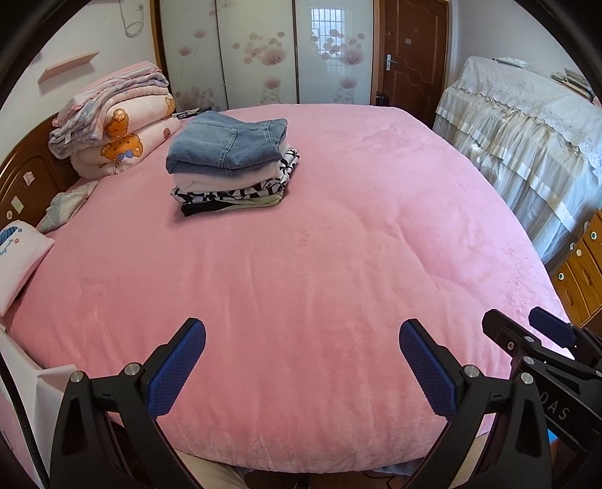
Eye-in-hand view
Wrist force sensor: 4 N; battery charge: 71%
how far away is the pink bedspread at (338,233) from the camera in this shot
Give it in cm. Just the number.

46.8

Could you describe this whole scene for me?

This is a bedroom seen from above a large bed with a pink cover, with a stack of folded clothes and some rolled-up bedding on it. Behind the bed are floral-patterned panels and a brown door, and something draped in pale, lacy fabric stands to the right. Black gripper fingers with dark blue pads reach in from the bottom.

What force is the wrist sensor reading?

The wrist force sensor reads 4 N.

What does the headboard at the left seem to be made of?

It seems to be made of dark brown wood.

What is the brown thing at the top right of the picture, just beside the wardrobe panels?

It is a closed door with a metal handle.

